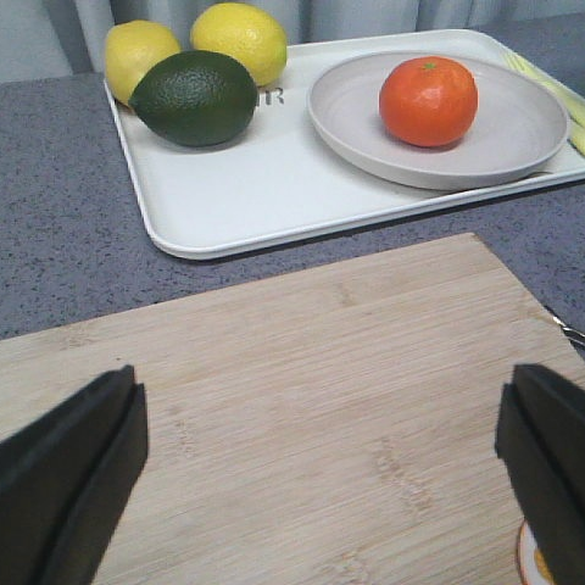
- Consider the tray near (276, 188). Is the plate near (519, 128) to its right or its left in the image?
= right
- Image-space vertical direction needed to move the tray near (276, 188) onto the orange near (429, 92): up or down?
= up
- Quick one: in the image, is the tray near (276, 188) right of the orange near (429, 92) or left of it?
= left
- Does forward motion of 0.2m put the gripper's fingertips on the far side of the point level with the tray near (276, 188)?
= nope
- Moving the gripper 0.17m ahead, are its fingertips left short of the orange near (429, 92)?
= yep
